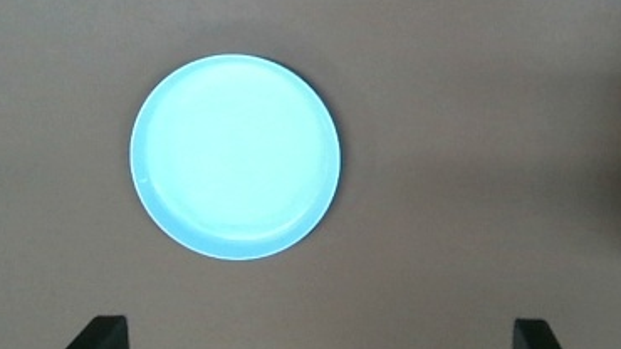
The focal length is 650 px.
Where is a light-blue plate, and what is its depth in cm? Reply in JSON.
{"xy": [234, 153], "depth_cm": 59.0}
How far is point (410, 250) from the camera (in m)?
0.608
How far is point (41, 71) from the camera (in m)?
0.583
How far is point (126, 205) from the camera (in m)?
0.601
